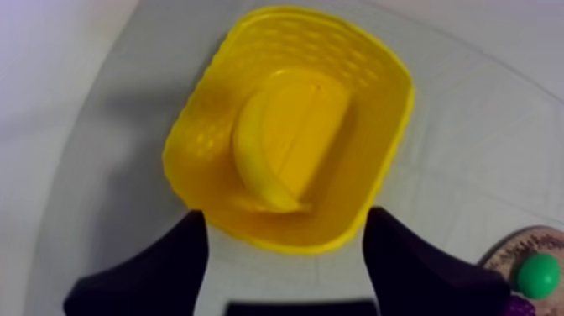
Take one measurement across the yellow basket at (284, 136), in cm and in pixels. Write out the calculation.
Real size ≈ 18.7 cm
Edge pixels: (197, 85), (384, 173)
Size in pixels = √((384 - 197)² + (173 - 85)²) = 207 px
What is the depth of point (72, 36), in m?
0.34
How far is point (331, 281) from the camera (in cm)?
36.9
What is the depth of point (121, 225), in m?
0.38
